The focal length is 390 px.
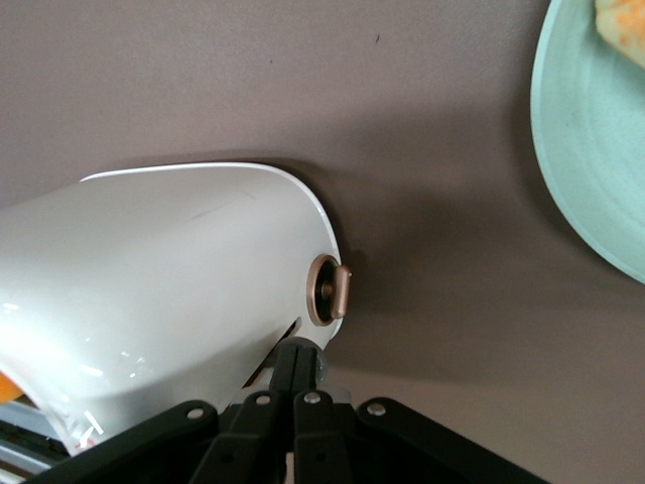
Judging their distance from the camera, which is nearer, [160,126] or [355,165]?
[355,165]

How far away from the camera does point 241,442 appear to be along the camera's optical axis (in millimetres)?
89

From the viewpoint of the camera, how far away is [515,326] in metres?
0.227

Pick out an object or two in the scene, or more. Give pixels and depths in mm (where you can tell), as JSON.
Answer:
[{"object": "brown round knob", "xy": [332, 292], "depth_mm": 218}, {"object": "grey toaster button", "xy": [319, 364]}]

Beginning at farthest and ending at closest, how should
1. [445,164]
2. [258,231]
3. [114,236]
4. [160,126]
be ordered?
1. [160,126]
2. [445,164]
3. [258,231]
4. [114,236]

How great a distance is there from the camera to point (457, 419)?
27.3 centimetres

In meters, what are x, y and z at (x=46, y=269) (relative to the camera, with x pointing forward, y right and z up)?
(0.130, -0.095, -0.009)

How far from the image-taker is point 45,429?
155mm

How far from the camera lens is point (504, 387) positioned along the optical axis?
0.247 meters

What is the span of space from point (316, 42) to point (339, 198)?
85 mm

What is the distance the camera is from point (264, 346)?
0.171 metres

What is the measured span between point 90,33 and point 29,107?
97 millimetres

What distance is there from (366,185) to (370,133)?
0.096 feet

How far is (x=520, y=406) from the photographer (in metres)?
0.249

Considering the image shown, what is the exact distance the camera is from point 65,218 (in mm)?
163

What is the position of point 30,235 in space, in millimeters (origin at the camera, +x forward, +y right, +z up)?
(149, -115, 3)

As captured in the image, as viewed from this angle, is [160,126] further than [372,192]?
Yes

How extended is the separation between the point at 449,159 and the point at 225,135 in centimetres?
13.8
